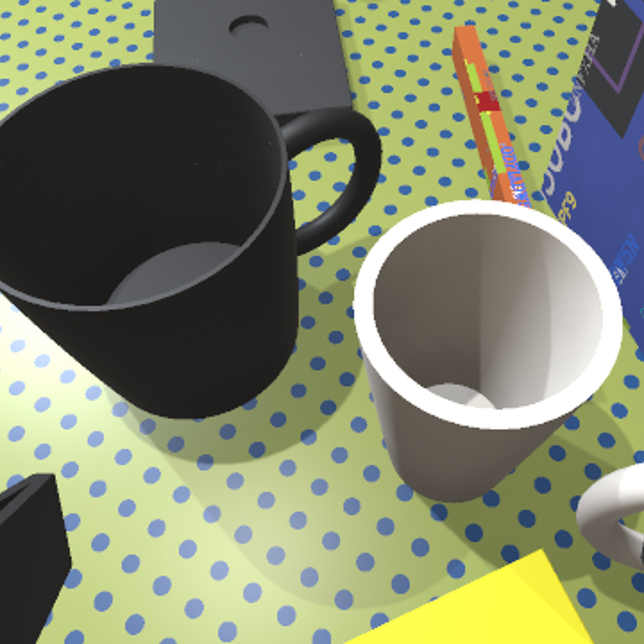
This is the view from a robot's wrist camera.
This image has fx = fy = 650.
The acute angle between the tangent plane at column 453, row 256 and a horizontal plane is 85°.
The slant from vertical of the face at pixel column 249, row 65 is 90°.
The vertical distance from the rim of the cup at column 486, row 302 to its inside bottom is 8.5 cm.
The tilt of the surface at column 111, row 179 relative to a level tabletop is 86°.
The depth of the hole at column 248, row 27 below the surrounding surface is 0.4 cm.
